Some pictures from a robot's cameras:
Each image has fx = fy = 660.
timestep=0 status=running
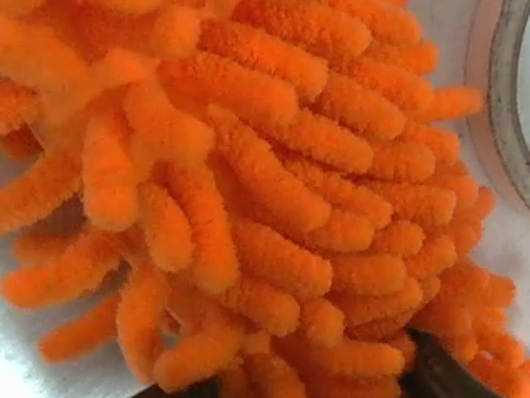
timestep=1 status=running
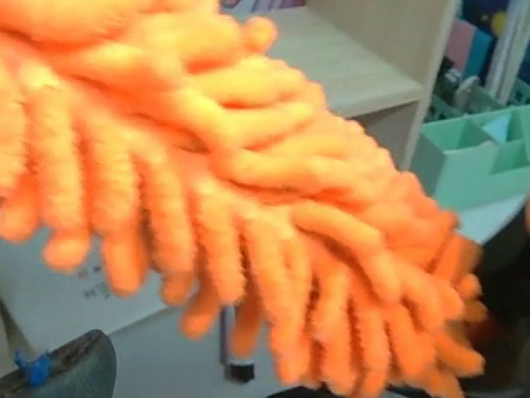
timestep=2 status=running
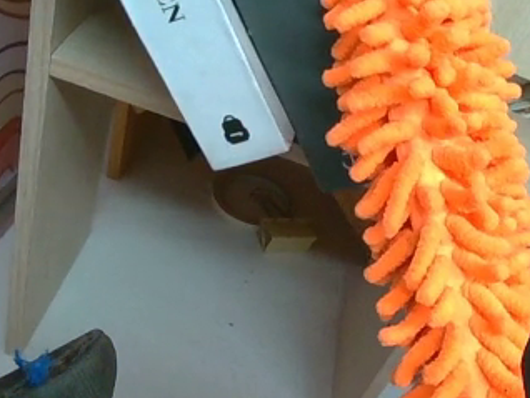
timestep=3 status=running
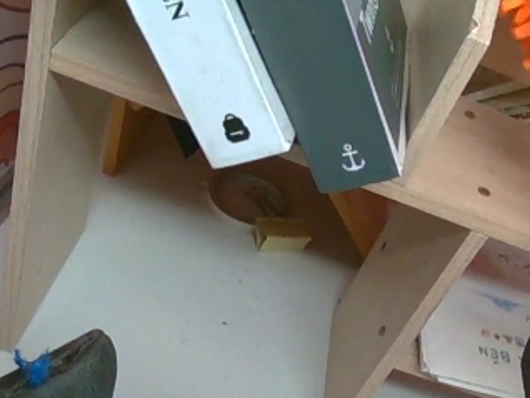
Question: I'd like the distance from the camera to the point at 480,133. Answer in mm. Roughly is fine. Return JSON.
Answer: {"result_mm": 426}

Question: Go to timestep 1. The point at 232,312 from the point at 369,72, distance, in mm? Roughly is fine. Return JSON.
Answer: {"result_mm": 256}

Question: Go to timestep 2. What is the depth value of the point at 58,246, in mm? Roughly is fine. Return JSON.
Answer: {"result_mm": 488}

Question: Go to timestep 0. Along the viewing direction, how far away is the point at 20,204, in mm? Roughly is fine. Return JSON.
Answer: {"result_mm": 107}

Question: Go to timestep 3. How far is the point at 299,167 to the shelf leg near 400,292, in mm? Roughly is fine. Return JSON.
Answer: {"result_mm": 362}

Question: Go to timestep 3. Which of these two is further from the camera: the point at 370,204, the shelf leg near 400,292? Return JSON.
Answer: {"result": "point at 370,204"}

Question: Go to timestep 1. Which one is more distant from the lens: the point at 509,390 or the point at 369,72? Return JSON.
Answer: {"result": "point at 369,72"}

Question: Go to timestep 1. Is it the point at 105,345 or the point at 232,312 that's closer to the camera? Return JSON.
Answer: {"result": "point at 105,345"}

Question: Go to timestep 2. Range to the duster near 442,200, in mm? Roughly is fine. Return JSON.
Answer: {"result_mm": 226}

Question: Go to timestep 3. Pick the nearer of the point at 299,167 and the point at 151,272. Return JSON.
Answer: {"result": "point at 151,272"}

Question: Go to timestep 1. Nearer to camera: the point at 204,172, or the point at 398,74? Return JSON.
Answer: {"result": "point at 204,172"}

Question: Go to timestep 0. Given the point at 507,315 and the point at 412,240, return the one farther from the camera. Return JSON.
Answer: {"result": "point at 507,315"}

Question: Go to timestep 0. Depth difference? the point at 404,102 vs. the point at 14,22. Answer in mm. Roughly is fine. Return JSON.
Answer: {"result_mm": 23}

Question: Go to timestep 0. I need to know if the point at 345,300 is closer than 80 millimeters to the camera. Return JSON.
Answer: {"result": false}

